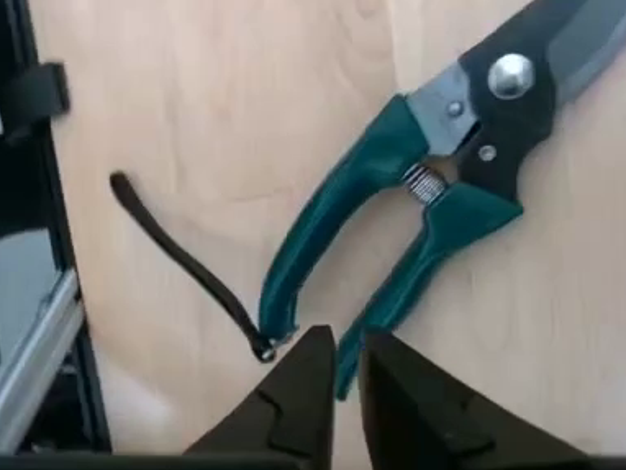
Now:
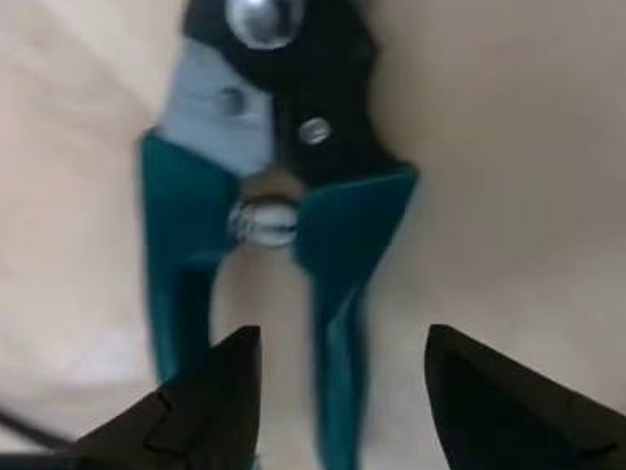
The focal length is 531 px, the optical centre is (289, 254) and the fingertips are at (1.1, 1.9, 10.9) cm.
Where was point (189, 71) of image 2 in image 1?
[446, 81]
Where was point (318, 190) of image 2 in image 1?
[464, 184]
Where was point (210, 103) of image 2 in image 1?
[443, 103]
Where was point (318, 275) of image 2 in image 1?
[429, 230]
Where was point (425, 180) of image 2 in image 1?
[524, 216]
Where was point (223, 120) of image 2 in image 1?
[444, 116]
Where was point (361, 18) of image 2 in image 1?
[553, 113]
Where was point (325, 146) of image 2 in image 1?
[486, 164]
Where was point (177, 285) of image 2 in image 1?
[343, 195]
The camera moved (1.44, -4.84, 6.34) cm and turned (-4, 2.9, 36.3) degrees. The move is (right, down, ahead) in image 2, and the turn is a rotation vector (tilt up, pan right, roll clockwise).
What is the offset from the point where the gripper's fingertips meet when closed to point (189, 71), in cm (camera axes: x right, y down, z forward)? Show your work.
Same point in image 1: (446, 81)
Lens distortion: small
With the camera's turn undone = (446, 81) rotated by (4, -2.9, -36.3) degrees = (277, -10)
Parallax in x = 277 - 189 = 88 px
Pixels from centre = 277 - 289 = -12 px
Depth = (focal length · move right - pixels from centre · move ahead) / parallax = (531 · 1.44 - (-12) · 6.34) / 88 = (764.64 - (-76.08)) / 88 = 840.72 / 88 = 9.6 cm
Right of the camera = (x - centre x) · depth / focal length = (189 - 289) · 9.6 / 531 = -1.8 cm
Down from the camera = (y - centre y) · depth / focal length = (71 - 254) · 9.6 / 531 = -3.3 cm
Offset = (right, down, depth) - fingertips = (-1.8, -3.3, 9.6) - (1.1, 1.9, 10.9) = (-2.9, -5.2, -1.3) cm
Between the fingers? no
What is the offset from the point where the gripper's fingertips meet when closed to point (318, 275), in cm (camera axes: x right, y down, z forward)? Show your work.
Same point in image 1: (429, 230)
Lens distortion: small
With the camera's turn undone = (429, 230) rotated by (4, -2.9, -36.3) degrees = (351, 125)
Parallax in y = 125 - 275 = -150 px
Pixels from centre = 125 - 254 = -129 px
Depth = (focal length · move down - pixels from centre · move ahead) / parallax = (531 · (-4.84) - (-129) · 6.34) / (-150) = (-2570.04 - (-817.86)) / (-150) = -1752.18 / (-150) = 11.7 cm
Right of the camera = (x - centre x) · depth / focal length = (318 - 289) · 11.7 / 531 = 0.6 cm
Down from the camera = (y - centre y) · depth / focal length = (275 - 254) · 11.7 / 531 = 0.5 cm
Offset = (right, down, depth) - fingertips = (0.6, 0.5, 11.7) - (1.1, 1.9, 10.9) = (-0.5, -1.4, 0.8) cm
Between the fingers? maybe
